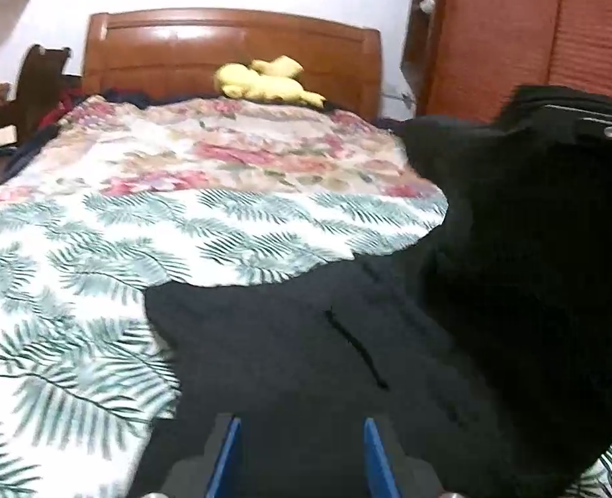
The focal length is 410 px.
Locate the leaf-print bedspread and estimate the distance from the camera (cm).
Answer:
(12, 359), 26.7 cm

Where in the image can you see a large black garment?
(309, 345)

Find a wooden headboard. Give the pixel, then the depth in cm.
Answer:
(230,47), 177.6 cm

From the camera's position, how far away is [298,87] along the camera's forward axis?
179.6 centimetres

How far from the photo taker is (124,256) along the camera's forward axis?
47.8 centimetres

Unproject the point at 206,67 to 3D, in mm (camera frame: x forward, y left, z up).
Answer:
(1759, 459, 879)

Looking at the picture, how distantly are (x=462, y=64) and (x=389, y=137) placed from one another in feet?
1.62

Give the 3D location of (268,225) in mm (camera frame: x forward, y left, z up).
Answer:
(618, 57, 36)

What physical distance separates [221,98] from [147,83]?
39.3 centimetres

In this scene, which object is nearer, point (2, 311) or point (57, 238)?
point (2, 311)

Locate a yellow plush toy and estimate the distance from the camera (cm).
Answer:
[266, 79], 173.5 cm

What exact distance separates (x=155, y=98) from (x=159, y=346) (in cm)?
166.3

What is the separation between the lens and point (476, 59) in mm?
1457

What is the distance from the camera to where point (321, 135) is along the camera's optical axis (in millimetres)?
1491

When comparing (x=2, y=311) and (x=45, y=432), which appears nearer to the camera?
(x=45, y=432)

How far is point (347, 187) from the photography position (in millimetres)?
876

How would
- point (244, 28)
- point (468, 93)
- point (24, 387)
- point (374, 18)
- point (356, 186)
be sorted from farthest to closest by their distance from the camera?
point (374, 18)
point (244, 28)
point (468, 93)
point (356, 186)
point (24, 387)

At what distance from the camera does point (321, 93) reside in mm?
1954

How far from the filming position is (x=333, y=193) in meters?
0.81

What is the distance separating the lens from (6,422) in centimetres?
21.2

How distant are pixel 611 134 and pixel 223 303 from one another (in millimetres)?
322
